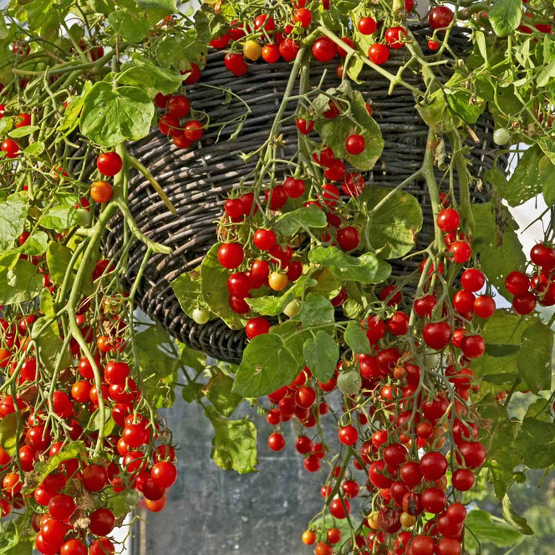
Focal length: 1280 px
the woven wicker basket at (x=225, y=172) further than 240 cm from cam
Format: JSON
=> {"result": false}
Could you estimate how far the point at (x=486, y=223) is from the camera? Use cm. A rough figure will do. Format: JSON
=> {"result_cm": 112}
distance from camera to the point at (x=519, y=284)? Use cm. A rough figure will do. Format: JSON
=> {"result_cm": 111}
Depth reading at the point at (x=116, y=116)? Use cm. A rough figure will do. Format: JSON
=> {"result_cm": 102}
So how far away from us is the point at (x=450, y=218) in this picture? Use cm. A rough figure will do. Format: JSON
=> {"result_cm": 102}
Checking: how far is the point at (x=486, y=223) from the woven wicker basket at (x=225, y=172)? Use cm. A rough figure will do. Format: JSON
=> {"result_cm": 23}
